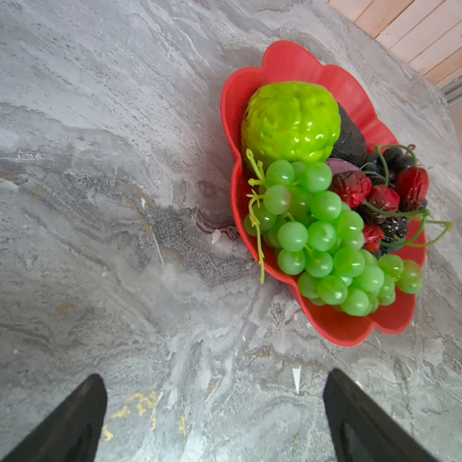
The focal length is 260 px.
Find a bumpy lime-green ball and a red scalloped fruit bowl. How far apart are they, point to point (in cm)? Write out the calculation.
Bumpy lime-green ball: at (290, 120), depth: about 18.1 cm
Red scalloped fruit bowl: at (349, 331), depth: about 19.3 cm
Gap in the image plane: about 14.9 cm
Depth gap = 19.3 - 18.1 = 1.2 cm
Straight-line distance = sqrt(gap in the image plane^2 + depth gap^2) = sqrt(14.9^2 + 1.2^2) = 14.9 cm
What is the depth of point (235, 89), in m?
0.192
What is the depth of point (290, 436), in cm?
20.5
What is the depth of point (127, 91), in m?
0.202
